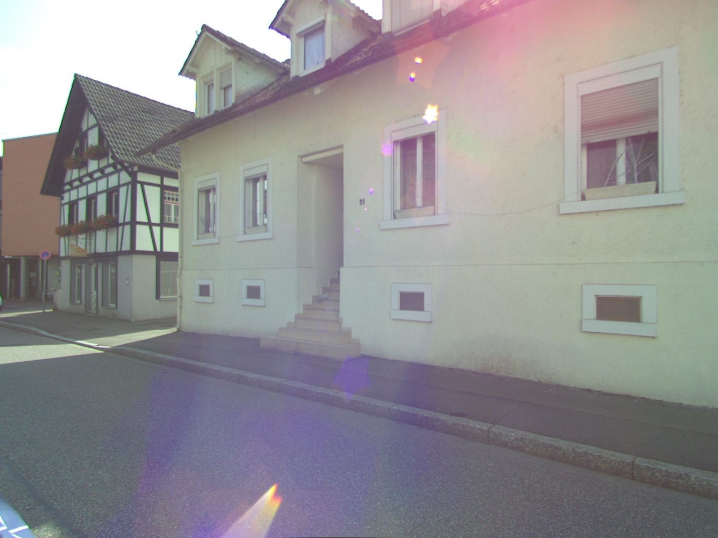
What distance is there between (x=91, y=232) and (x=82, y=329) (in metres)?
4.72

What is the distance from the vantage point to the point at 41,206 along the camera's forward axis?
2776 cm

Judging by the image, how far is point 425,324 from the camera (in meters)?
7.46

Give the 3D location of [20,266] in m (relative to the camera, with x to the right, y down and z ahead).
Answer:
(-26.53, -0.20, 33.80)

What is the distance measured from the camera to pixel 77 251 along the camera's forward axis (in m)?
17.2

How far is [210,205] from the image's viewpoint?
40.6 ft

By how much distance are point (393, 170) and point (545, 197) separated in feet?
8.79

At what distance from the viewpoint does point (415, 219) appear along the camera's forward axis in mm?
7588

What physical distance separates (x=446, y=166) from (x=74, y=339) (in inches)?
444

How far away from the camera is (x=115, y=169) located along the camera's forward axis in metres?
16.0

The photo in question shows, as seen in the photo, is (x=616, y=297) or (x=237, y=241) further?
(x=237, y=241)

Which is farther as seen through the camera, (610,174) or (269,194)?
(269,194)

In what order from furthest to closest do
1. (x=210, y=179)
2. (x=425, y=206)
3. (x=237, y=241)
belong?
(x=210, y=179), (x=237, y=241), (x=425, y=206)

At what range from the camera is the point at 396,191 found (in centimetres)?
806

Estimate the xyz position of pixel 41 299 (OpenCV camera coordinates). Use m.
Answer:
(-21.96, 2.07, 29.95)

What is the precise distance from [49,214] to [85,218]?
12708mm

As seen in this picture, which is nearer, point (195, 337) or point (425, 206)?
point (425, 206)

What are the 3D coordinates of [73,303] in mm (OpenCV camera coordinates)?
(-12568, 1465, 19150)

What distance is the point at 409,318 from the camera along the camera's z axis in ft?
24.9

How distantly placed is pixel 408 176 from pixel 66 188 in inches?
709

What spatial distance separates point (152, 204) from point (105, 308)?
179 inches

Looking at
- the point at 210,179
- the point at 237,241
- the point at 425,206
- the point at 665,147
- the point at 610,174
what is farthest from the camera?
the point at 210,179

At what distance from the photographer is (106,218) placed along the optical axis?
52.1 feet
